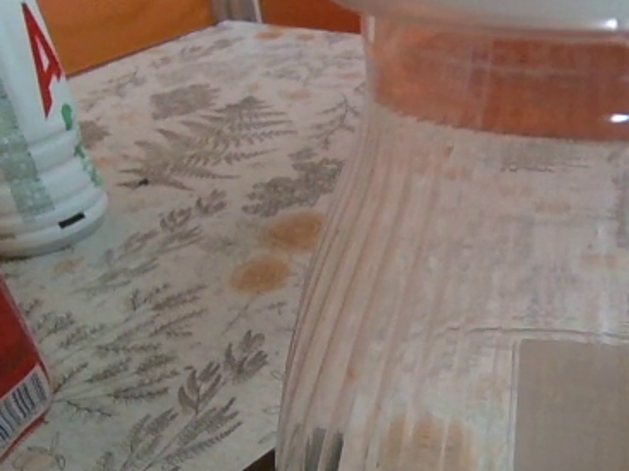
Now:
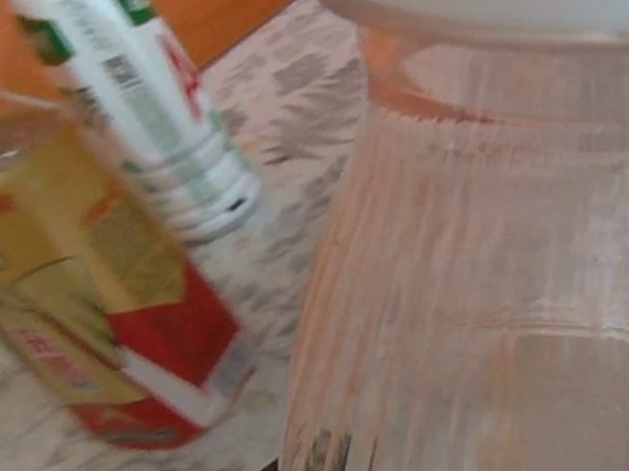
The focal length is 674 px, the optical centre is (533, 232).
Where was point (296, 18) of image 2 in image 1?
[191, 48]
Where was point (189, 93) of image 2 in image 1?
[45, 79]
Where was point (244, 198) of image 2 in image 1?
[84, 215]
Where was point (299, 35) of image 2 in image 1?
[191, 64]
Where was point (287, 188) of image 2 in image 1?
[141, 214]
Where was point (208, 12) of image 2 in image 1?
[89, 20]
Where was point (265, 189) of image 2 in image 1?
[112, 211]
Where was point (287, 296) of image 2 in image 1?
[114, 335]
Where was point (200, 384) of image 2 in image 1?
out of view
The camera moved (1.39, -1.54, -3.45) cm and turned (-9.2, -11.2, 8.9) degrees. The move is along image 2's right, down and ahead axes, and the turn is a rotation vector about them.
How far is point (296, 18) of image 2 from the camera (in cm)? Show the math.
Match in image 1: (191, 48)
Lens distortion: small
With the camera's turn undone = (191, 48) rotated by (9.2, 11.2, -8.9) degrees = (300, -9)
Shift in y = -9 − 18 = -27 px
Pixels from centre = -9 − 232 = -241 px
Depth = (focal length × move down − pixels from centre × move ahead) ÷ shift = (674 × (-1.54) − (-241) × (-3.45)) ÷ (-27) = (-1037.96 − 831.45) ÷ (-27) = -1869.41 ÷ (-27) = 69.2 cm
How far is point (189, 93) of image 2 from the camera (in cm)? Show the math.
Match in image 1: (45, 79)
Lens distortion: too large to triangulate
Depth ≈ 37.6 cm
